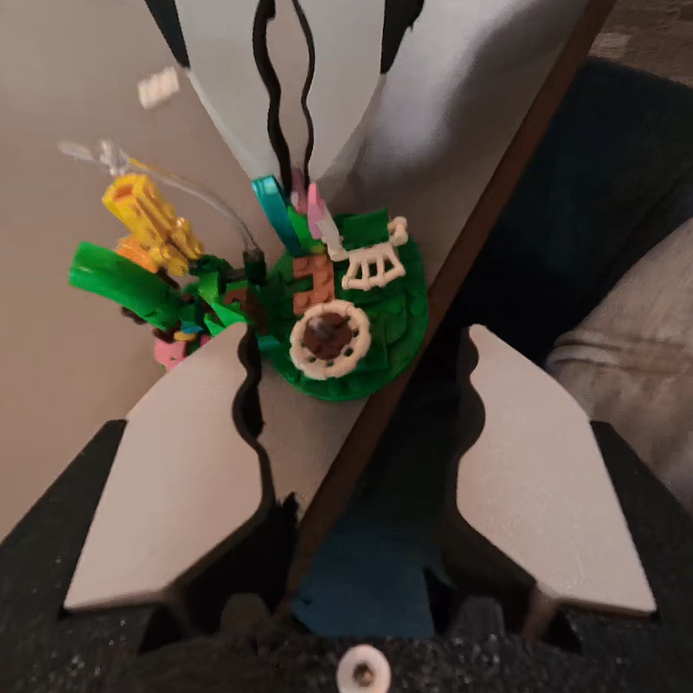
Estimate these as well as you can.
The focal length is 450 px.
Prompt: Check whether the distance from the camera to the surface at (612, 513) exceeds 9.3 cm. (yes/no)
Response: no

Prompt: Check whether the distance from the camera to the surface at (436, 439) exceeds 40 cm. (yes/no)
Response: no

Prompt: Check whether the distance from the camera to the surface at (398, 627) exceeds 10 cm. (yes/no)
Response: yes

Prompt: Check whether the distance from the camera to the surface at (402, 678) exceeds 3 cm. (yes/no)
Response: yes

